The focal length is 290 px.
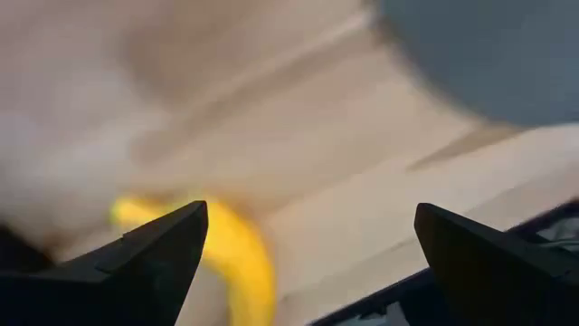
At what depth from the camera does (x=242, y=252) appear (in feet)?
0.605

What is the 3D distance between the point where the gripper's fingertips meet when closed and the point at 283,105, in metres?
0.088

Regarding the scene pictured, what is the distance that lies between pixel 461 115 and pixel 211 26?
177 mm

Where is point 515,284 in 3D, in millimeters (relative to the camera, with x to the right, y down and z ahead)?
(51, 27, 66)

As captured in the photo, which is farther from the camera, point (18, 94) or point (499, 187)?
point (499, 187)

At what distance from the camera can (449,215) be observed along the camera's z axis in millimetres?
91

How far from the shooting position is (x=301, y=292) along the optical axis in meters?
0.273

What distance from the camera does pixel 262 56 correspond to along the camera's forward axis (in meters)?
0.159

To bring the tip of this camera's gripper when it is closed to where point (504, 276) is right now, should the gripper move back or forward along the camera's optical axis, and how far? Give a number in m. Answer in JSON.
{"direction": "back", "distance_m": 0.041}

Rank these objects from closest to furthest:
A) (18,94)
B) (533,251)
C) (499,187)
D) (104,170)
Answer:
1. (533,251)
2. (18,94)
3. (104,170)
4. (499,187)

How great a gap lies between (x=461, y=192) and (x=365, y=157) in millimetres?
108

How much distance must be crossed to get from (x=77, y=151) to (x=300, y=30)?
5.53 inches

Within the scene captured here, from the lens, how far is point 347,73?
0.175 meters

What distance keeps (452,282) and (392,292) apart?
9.67 inches

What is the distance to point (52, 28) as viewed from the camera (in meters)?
0.132

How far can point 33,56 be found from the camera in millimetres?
135

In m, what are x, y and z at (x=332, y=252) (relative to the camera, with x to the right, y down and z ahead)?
(0.036, 0.075, 0.254)

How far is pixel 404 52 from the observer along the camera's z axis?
17.3 centimetres

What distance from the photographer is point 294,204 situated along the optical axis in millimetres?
217

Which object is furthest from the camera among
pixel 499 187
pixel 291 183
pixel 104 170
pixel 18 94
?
pixel 499 187

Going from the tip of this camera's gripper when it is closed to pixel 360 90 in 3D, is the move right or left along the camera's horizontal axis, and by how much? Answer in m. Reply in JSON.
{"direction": "right", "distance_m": 0.033}

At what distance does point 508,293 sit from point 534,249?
1.3 centimetres

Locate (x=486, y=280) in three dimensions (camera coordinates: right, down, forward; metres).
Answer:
(0.050, 0.029, 0.074)

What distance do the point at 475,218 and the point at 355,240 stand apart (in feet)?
0.402

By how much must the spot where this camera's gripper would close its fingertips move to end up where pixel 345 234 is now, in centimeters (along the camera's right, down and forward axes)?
(3.5, 3.9, 13.7)

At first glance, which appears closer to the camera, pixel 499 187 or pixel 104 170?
pixel 104 170

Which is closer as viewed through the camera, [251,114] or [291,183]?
[251,114]
